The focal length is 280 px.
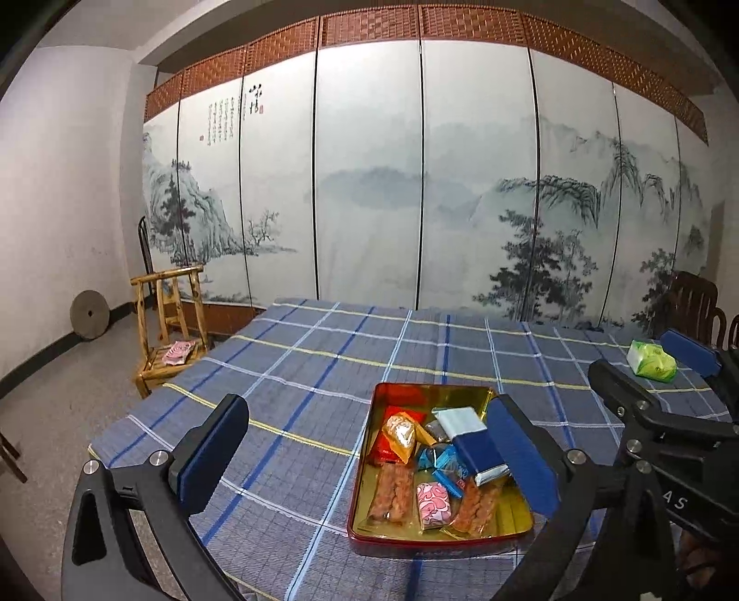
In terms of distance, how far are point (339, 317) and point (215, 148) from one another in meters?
1.369

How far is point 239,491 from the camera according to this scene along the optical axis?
10.32 inches

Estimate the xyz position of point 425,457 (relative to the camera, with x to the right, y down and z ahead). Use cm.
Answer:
(6.8, 17.0, 30.3)

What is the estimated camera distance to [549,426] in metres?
0.348

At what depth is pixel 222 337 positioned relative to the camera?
1.760 meters

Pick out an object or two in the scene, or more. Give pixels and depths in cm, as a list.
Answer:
- table [324, 370]: 50.7 cm

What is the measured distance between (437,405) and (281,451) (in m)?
0.232

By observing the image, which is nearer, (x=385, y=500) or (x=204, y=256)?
(x=385, y=500)

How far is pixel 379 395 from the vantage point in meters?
0.392

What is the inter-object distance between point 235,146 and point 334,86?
639 mm

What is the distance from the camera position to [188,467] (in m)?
0.061

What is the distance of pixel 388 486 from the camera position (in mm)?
268

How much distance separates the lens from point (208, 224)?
1.469 meters

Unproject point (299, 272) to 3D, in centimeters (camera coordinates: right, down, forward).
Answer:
(-34.9, -21.7, 141.3)

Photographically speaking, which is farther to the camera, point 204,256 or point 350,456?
point 204,256

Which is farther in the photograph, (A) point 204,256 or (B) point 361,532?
(A) point 204,256

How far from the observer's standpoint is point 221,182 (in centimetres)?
134.6

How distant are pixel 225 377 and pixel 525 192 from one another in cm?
121.4
